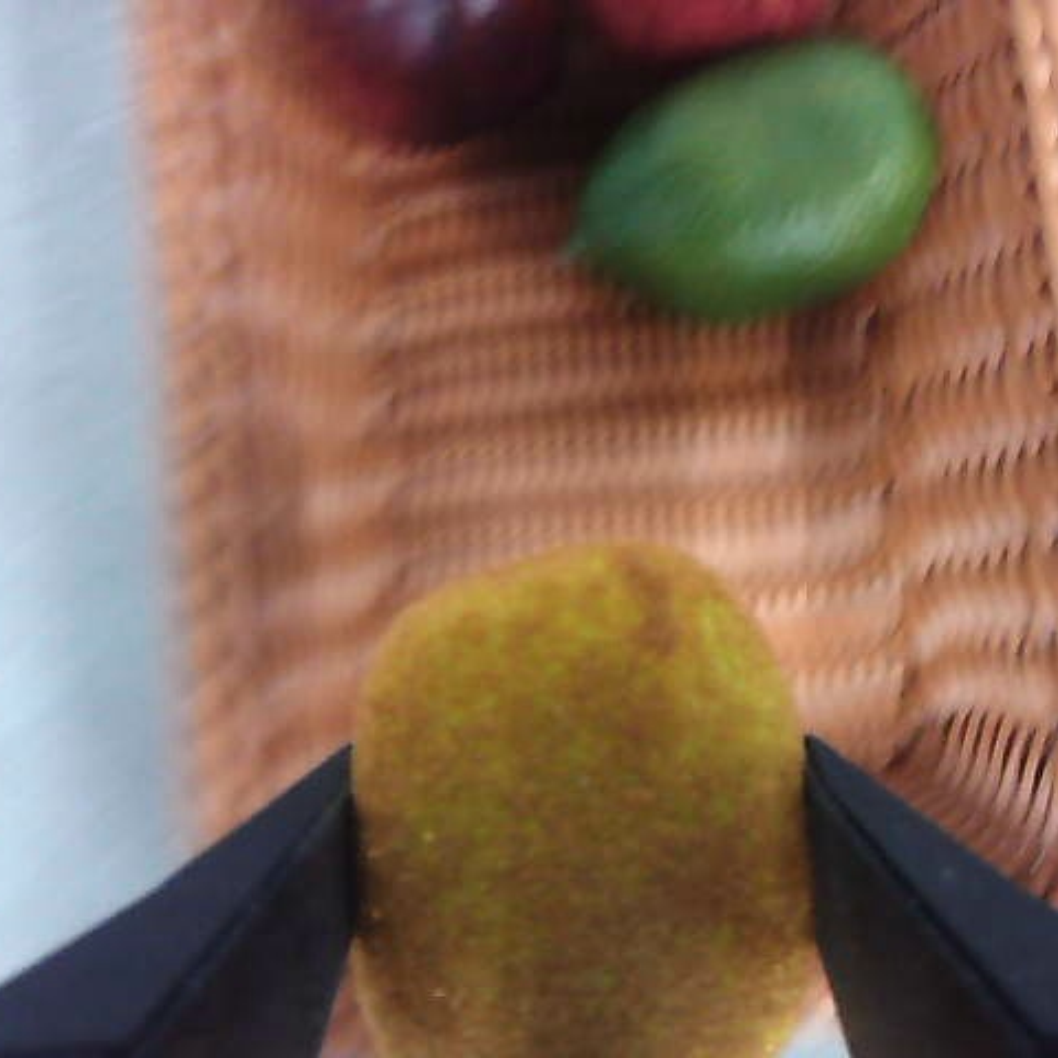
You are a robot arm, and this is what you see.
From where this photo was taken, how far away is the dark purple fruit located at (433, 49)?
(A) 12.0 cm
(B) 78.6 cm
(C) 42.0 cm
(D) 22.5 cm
D

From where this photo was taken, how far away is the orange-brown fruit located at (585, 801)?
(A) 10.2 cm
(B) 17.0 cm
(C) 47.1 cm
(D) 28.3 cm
A

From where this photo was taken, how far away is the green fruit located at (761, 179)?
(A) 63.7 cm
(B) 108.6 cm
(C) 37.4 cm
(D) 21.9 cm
D

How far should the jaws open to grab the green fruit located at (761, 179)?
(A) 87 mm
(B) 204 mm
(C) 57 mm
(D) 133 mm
C

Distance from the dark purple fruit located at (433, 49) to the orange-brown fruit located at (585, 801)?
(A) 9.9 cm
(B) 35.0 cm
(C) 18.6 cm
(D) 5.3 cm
C

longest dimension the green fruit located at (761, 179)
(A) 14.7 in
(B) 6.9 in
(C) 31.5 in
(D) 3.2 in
D

